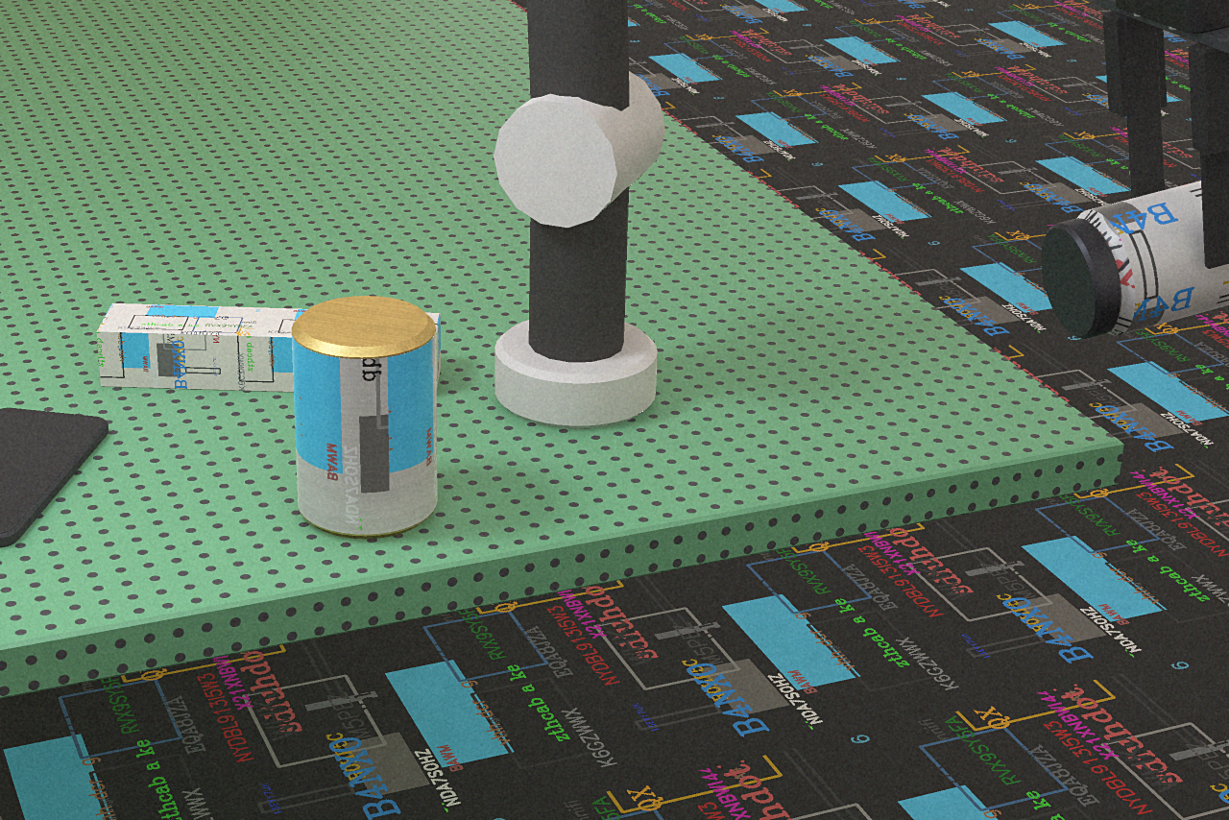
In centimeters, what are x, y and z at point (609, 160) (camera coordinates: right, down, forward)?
(-0.3, -13.6, 120.2)

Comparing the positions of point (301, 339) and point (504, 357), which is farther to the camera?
point (504, 357)

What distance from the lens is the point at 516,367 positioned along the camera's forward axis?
1.274m

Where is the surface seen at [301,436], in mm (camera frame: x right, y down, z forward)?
(-162, 14, 1142)

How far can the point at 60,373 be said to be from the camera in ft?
4.345

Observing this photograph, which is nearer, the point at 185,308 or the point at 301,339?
the point at 301,339

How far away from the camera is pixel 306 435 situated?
1.136m

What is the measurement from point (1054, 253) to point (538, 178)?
286 mm

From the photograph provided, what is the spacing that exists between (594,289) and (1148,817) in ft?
3.510

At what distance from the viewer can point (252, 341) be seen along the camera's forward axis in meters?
1.296

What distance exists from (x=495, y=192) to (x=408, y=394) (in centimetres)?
53.0

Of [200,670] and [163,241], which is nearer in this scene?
[163,241]

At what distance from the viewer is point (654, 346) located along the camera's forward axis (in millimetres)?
1307

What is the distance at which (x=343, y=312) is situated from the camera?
1.144m

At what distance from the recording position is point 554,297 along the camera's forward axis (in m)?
1.262

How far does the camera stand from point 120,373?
4.283 feet

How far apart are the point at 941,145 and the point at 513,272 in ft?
8.076

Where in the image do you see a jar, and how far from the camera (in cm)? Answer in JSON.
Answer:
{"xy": [1132, 265], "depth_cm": 110.6}
